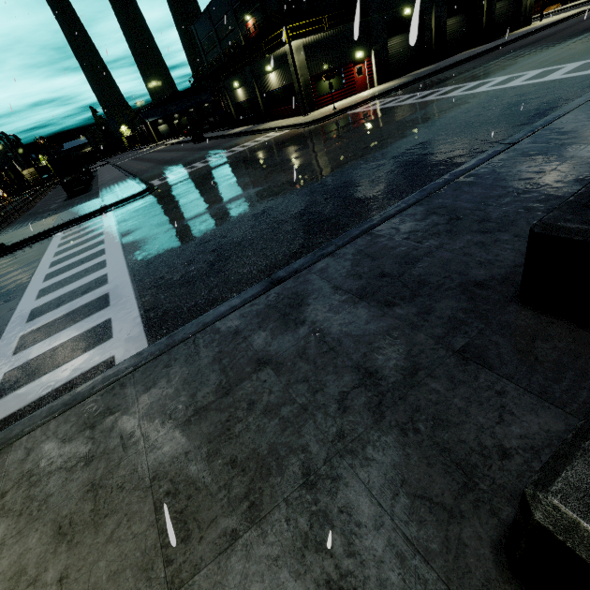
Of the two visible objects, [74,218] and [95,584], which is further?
[74,218]

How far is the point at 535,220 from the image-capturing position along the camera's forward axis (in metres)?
3.95

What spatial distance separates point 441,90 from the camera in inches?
659

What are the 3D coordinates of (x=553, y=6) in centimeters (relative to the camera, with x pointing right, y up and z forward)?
(4326, 4847, 5009)

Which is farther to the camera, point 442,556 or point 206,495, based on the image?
point 206,495

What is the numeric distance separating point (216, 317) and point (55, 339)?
3.84 meters

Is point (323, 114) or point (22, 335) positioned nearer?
point (22, 335)

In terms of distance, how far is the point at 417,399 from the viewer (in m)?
2.44

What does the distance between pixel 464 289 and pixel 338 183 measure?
615 cm

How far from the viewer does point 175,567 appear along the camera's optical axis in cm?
199

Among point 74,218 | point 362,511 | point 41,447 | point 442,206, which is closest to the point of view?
point 362,511

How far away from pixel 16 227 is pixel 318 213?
2504 centimetres

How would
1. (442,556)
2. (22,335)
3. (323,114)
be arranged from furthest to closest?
(323,114), (22,335), (442,556)

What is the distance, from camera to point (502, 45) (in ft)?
87.4

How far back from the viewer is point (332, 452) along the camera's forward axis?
2.29 metres

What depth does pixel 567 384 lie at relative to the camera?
2203mm

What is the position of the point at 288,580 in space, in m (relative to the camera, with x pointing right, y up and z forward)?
(-0.04, -1.69, 1.78)

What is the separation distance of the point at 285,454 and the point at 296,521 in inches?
18.2

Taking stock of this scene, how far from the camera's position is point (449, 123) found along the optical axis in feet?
34.2

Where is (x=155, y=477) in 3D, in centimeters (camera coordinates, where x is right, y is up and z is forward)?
(-118, -155, 256)

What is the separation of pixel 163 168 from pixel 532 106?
85.2 feet

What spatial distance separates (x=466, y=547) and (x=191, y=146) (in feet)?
144

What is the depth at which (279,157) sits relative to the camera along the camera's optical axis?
14.3 m
